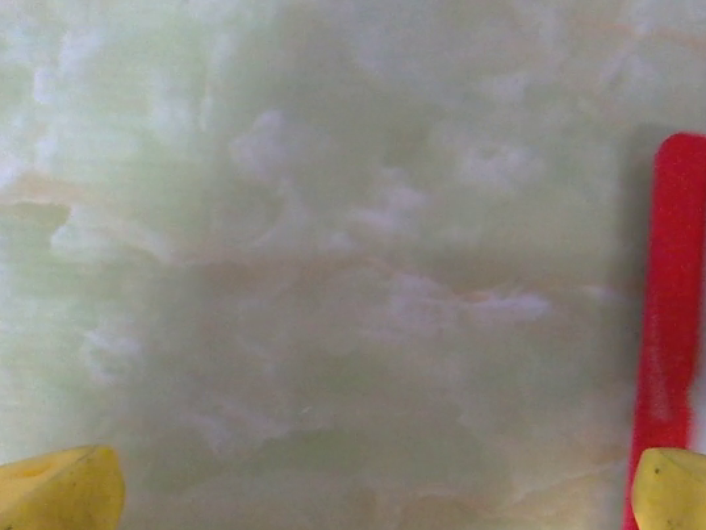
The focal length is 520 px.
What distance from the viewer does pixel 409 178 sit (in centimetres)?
11.2

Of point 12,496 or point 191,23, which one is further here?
point 191,23

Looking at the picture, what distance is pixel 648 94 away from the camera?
116mm

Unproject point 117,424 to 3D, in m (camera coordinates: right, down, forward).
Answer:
(-0.047, 0.032, 0.104)

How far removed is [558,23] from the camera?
11.8 centimetres

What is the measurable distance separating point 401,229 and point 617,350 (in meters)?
0.054

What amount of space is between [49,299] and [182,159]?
3.9cm

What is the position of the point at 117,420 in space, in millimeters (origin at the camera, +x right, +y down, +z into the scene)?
(-47, 31, 104)

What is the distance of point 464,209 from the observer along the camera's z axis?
0.112 metres

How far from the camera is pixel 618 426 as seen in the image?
0.107 meters

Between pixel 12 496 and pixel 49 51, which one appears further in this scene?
pixel 49 51

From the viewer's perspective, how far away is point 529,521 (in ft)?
0.343

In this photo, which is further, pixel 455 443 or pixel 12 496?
pixel 455 443

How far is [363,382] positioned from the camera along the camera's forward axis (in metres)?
0.107

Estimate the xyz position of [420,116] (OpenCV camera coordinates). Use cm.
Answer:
(1.5, -3.3, 11.4)

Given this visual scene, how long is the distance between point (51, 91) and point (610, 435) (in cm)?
14.0

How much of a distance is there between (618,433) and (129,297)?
4.21 inches

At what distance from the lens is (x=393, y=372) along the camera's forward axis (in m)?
0.107

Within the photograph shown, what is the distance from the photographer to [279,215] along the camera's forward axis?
110mm

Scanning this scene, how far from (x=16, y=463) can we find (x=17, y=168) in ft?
0.198
